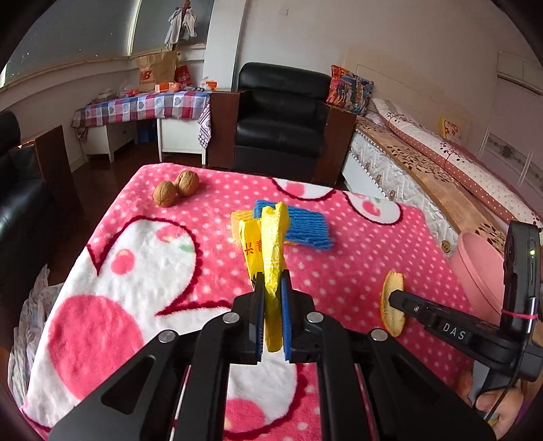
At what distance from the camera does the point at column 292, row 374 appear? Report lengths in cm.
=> approximately 13.1 cm
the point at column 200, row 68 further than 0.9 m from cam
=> yep
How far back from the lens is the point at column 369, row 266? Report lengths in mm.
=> approximately 234 mm
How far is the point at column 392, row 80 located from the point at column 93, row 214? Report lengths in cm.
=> approximately 253.6 cm
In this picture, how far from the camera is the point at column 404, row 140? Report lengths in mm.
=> approximately 1018 mm
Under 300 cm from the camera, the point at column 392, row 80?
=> yep
